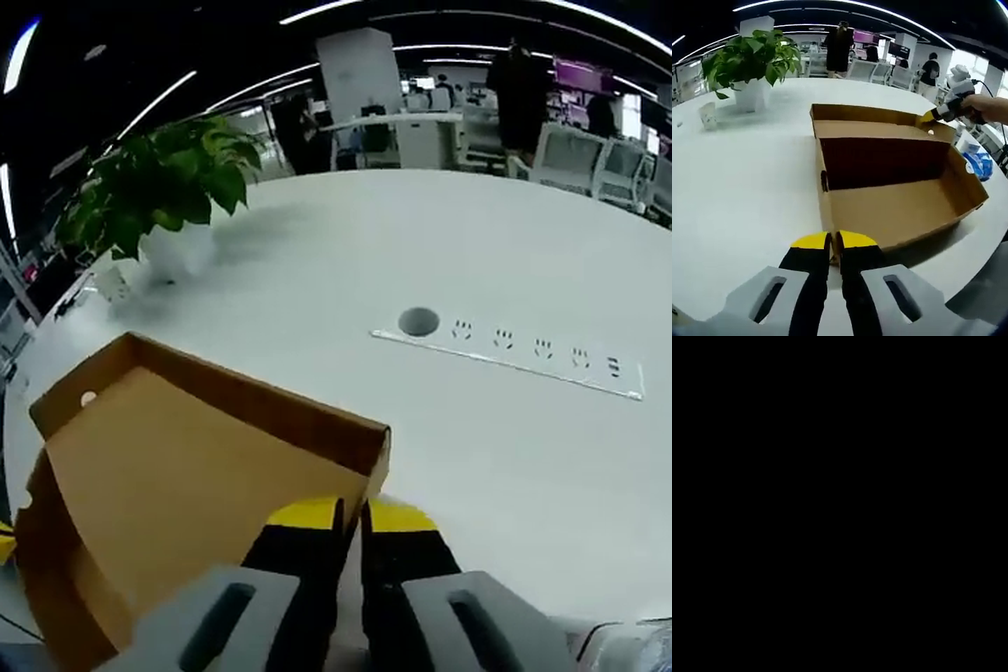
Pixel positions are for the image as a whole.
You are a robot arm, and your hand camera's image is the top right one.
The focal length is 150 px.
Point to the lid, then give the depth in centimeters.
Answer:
(875,123), 35.1 centimeters

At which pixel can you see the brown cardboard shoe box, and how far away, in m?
[899,203], 0.233 m

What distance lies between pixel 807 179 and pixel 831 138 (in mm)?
103

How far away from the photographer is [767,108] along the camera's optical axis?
1.534ft

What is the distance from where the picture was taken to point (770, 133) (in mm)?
351

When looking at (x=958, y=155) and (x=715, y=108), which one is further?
(x=715, y=108)

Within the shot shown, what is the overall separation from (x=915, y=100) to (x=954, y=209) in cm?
86.2

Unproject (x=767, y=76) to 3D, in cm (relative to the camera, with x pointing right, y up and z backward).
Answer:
(-19.2, 24.5, -30.6)

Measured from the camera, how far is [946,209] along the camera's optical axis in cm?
22.9

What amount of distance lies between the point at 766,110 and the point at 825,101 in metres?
0.233

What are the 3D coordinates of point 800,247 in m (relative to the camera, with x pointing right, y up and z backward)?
(-0.025, -0.052, -0.083)

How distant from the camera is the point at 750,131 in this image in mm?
355

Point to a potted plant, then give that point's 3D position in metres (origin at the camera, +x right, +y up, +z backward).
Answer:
[752,59], at (-0.242, 0.305, -0.277)

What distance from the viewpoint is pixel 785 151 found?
31.2 cm

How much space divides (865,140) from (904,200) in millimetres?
127

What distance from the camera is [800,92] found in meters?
0.616

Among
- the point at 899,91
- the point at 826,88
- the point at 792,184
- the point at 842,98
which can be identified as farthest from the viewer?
the point at 899,91

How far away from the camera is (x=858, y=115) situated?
34.5cm

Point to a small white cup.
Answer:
(709,113)

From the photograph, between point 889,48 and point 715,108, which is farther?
point 889,48

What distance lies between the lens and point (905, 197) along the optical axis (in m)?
0.242
